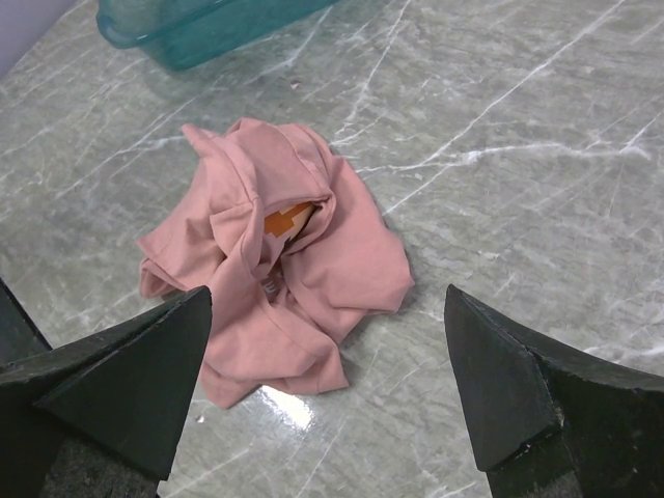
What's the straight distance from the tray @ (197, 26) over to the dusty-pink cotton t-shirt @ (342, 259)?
13.8 in
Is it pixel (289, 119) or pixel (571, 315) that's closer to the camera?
pixel (571, 315)
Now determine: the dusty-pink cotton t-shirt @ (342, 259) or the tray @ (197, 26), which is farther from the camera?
the tray
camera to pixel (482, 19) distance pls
17.9 in
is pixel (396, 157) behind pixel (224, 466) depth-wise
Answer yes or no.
yes
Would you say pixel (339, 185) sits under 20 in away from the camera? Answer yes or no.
yes
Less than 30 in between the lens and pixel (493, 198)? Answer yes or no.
yes
